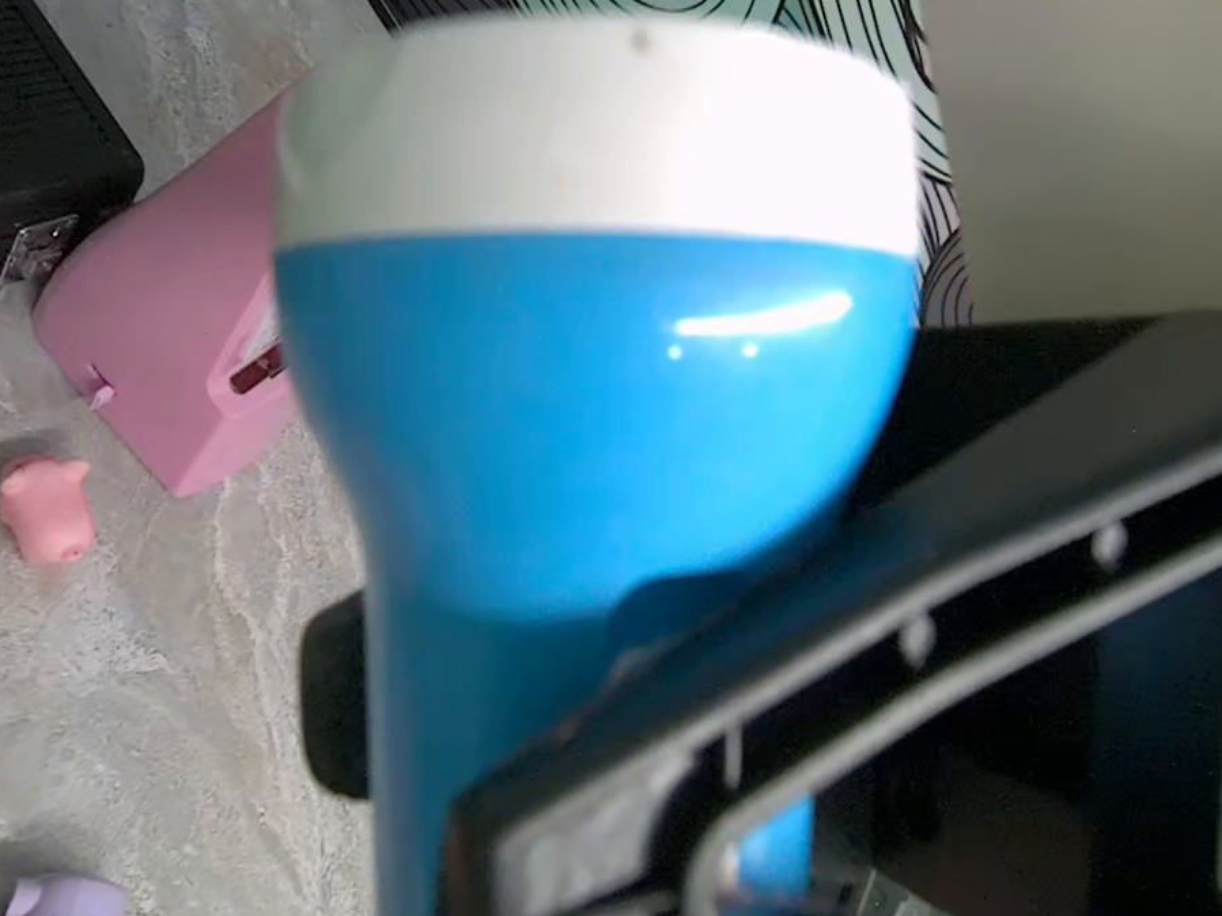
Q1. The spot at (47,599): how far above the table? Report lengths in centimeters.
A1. Its height is 0.0cm.

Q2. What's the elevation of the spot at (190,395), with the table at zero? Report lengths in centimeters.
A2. Its height is 5.3cm.

